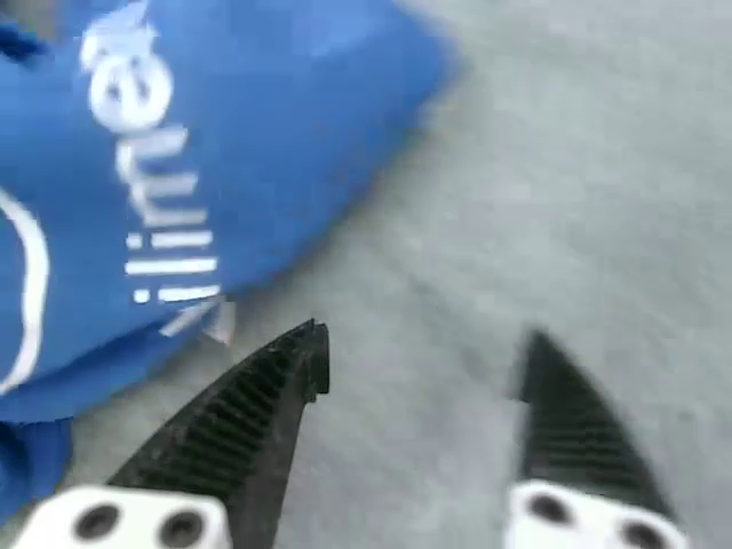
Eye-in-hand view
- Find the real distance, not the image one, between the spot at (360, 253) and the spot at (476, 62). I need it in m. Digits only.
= 0.073
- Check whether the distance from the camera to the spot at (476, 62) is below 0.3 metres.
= Yes.
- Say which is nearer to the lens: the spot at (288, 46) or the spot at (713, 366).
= spot at (288, 46)
